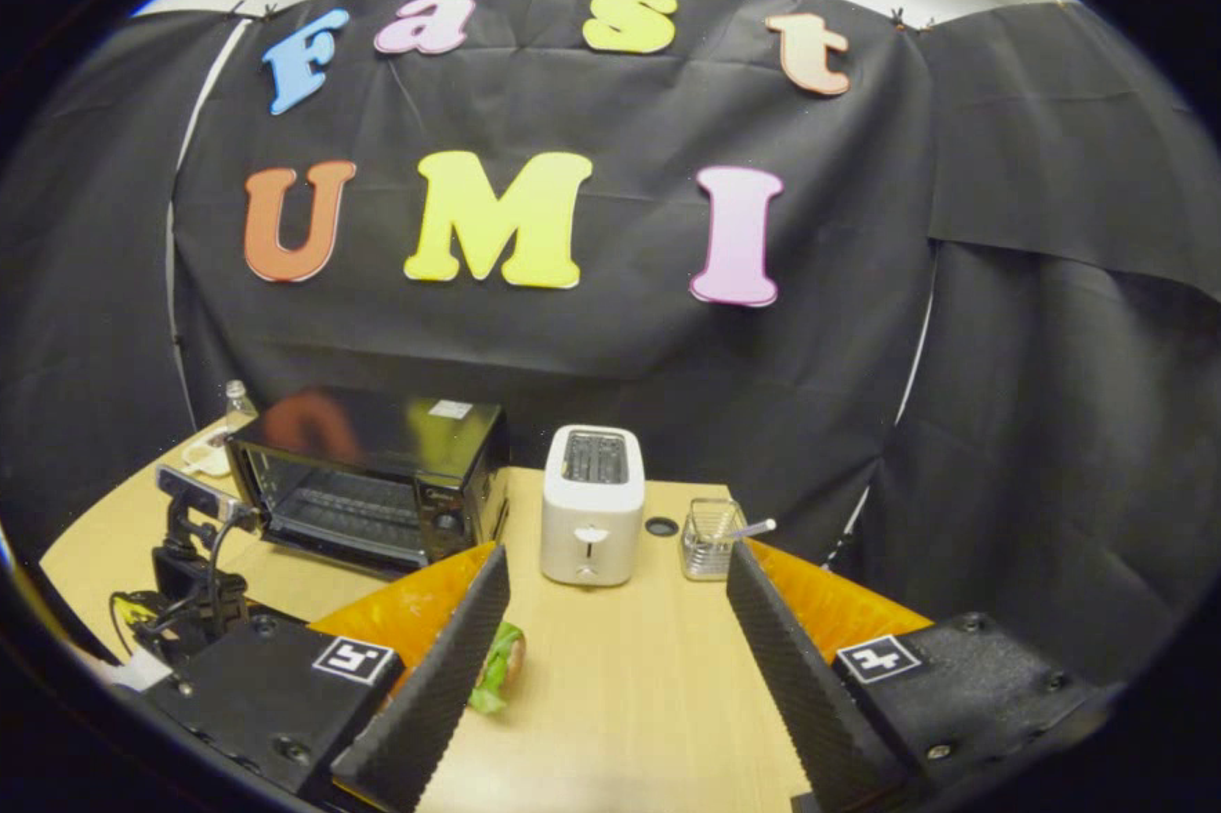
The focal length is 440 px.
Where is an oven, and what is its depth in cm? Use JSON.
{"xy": [363, 472], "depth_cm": 40.3}
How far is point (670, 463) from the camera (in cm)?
85.4
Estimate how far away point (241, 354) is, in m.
0.80
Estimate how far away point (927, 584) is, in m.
0.59
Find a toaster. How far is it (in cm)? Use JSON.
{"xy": [586, 498], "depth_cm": 46.1}
